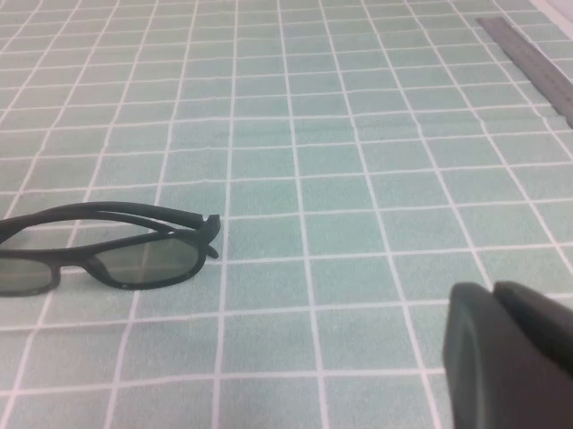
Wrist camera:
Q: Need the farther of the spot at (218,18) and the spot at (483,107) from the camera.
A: Of the spot at (218,18) and the spot at (483,107), the more remote from the camera is the spot at (218,18).
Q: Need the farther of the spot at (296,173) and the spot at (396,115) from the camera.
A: Of the spot at (296,173) and the spot at (396,115), the more remote from the camera is the spot at (396,115).
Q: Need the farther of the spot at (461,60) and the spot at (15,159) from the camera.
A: Of the spot at (461,60) and the spot at (15,159), the more remote from the camera is the spot at (461,60).
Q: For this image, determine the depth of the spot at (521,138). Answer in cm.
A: From the lens, the spot at (521,138) is about 42.9 cm away.
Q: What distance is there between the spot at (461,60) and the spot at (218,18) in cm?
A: The distance from the spot at (461,60) to the spot at (218,18) is 27.5 cm.
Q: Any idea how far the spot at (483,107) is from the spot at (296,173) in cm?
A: The actual distance between the spot at (483,107) and the spot at (296,173) is close to 18.5 cm.
